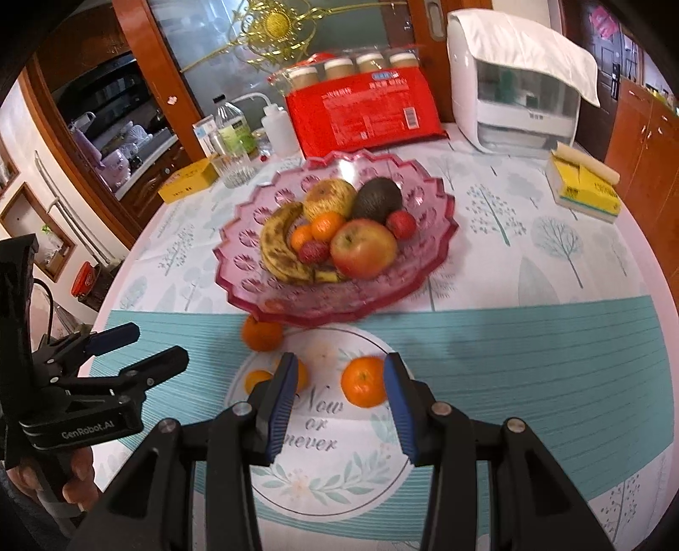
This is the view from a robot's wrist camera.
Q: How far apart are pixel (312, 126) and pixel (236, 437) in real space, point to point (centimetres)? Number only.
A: 48.6
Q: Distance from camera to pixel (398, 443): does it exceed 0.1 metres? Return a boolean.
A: True
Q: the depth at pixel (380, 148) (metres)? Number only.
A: 0.461
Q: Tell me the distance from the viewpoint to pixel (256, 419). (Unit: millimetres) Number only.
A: 75
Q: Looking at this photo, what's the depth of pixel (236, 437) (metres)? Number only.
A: 0.064
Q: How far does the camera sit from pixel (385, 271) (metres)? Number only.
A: 0.269
